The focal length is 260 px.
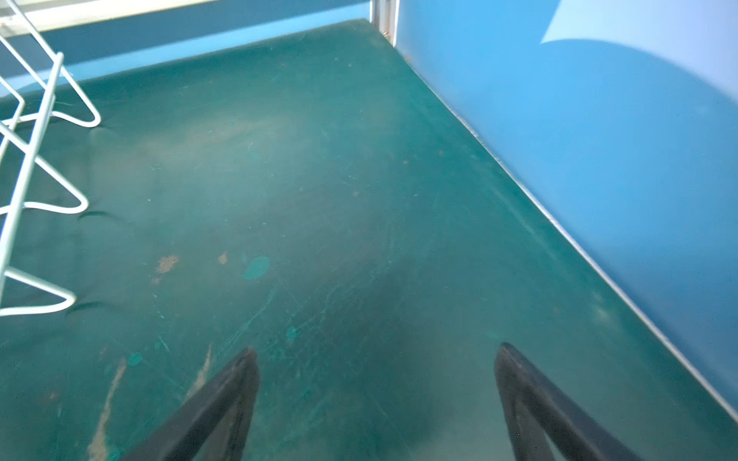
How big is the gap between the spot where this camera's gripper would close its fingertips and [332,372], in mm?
87

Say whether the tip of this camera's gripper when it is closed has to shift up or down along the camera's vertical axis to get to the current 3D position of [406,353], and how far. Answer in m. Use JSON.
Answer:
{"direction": "down", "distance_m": 0.038}

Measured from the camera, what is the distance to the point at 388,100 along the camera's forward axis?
0.303m

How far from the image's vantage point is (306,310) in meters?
0.183

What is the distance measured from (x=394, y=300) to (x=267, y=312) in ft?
0.296

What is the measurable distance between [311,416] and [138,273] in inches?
6.29

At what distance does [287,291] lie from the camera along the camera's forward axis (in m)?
0.189

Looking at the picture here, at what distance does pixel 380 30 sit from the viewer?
0.400m

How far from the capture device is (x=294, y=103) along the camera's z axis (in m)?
0.297

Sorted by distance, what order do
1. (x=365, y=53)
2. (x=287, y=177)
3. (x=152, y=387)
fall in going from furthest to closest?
(x=365, y=53) > (x=287, y=177) > (x=152, y=387)

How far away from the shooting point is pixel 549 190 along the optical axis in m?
0.254

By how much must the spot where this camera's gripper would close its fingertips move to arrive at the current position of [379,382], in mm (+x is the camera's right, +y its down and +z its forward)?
(6, 51, 68)

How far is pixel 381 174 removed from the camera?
24.7 cm

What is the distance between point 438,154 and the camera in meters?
0.262

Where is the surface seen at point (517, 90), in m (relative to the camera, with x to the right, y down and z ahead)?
(0.145, -0.110, 0.255)

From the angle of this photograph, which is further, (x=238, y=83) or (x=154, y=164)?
(x=238, y=83)

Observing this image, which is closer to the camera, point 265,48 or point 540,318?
point 540,318

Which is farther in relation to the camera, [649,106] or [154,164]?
[154,164]

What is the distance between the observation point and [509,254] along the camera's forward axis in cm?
20.8

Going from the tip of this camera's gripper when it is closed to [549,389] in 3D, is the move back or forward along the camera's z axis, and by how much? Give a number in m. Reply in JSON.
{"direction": "back", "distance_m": 0.029}

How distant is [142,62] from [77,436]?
0.365 meters

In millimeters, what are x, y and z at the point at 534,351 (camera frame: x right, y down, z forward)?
(110, 89, 173)

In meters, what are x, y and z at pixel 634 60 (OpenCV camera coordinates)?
(0.182, -0.096, 0.177)

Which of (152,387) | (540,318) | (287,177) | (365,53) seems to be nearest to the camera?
(152,387)

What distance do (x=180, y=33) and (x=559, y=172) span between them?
456 millimetres

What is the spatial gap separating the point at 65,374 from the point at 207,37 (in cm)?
35.7

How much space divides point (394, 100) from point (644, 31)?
0.668 feet
